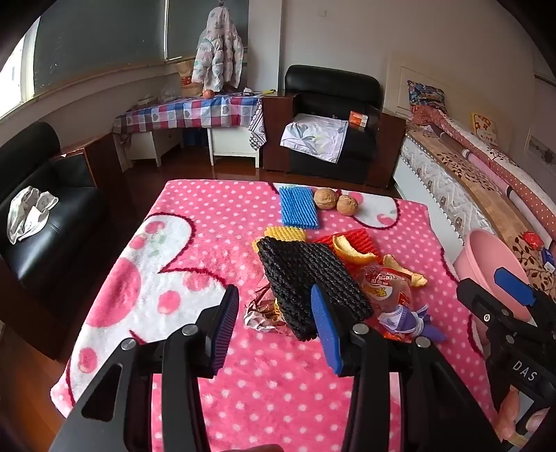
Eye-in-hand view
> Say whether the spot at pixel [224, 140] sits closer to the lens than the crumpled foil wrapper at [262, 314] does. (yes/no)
No
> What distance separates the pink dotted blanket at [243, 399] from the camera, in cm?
~14.6 centimetres
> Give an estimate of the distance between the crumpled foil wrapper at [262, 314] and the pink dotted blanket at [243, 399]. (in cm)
~8.4 centimetres
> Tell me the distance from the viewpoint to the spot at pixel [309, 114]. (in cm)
~139.1 centimetres
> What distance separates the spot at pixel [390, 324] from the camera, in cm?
~16.3 centimetres
